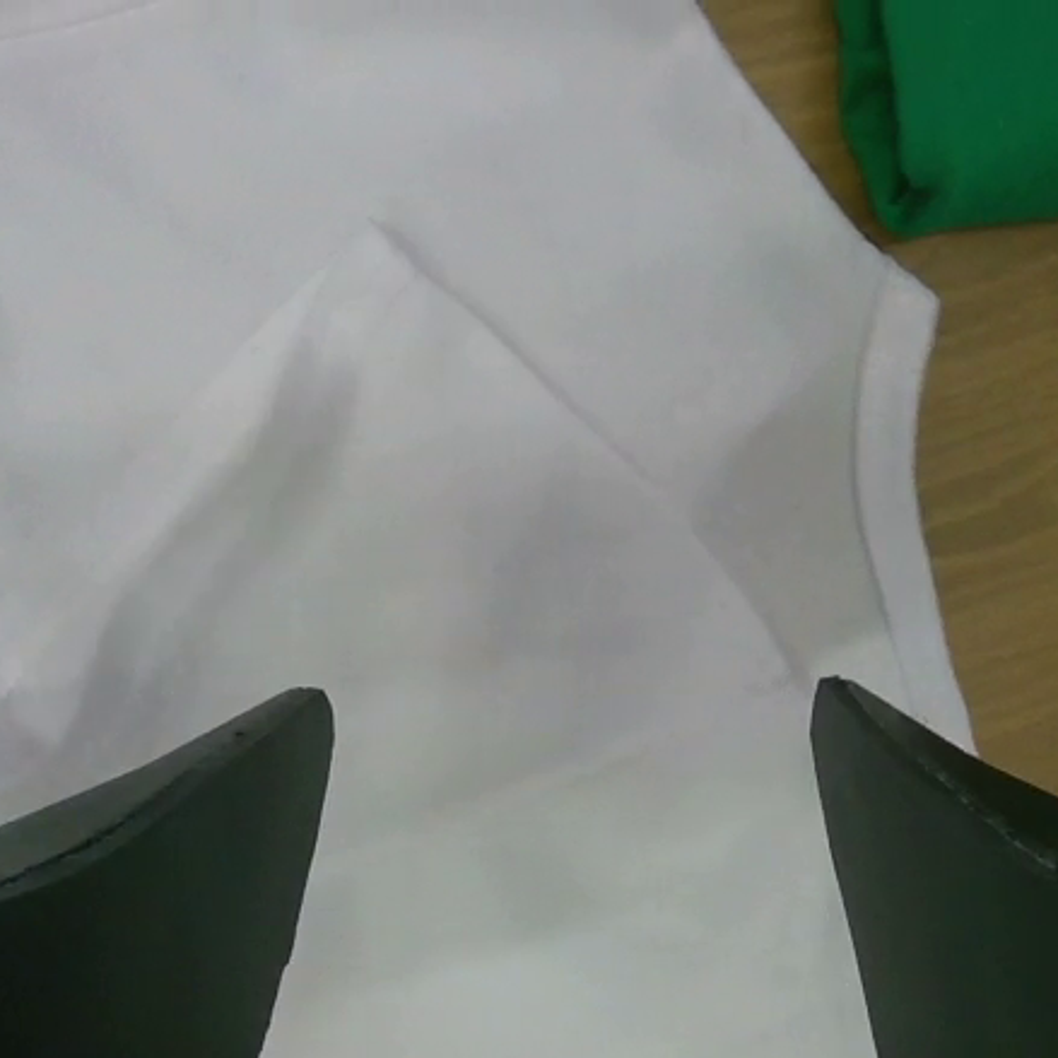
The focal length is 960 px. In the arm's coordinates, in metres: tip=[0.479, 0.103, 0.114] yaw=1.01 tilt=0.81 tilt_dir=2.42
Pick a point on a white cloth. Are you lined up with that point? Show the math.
White cloth: pixel (422, 360)
Spot straight below the gripper: (530, 641)
Offset right in the picture ≈ -0.023 m
Offset up in the picture ≈ 0.065 m
Picture right, in the arm's axes = (cos(yaw), sin(yaw)) = (cos(1.01), sin(1.01)) = (0.532, 0.847)
Picture up, in the arm's axes = (-sin(yaw), cos(yaw)) = (-0.847, 0.532)
Move = offset right × picture right + offset up × picture up = -0.023 × (0.532, 0.847) + 0.065 × (-0.847, 0.532) = (-0.067, 0.015) m
Target = tip + move = (0.479, 0.103) + (-0.067, 0.015) = (0.412, 0.118) m
Length of the move = √((-0.067)² + 0.015²) = 0.069 m
Lined up (within 0.02 m)? 0.069 ≥ 0.02, so no
